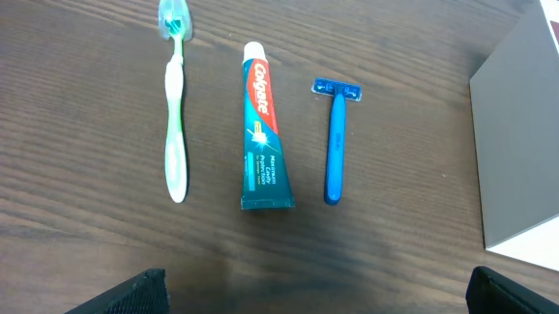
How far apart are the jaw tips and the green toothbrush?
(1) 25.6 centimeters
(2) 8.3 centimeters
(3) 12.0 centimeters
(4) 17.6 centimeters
(1) 25.6 centimeters

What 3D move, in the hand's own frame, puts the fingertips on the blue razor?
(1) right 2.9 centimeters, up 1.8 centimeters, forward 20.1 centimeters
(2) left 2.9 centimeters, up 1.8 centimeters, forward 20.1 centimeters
(1) right 2.9 centimeters, up 1.8 centimeters, forward 20.1 centimeters

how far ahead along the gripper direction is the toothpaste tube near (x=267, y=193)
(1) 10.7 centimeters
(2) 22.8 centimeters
(1) 10.7 centimeters

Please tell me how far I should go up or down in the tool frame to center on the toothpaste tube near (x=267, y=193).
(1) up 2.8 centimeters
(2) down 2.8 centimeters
(2) down 2.8 centimeters

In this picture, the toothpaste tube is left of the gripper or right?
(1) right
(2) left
(2) left

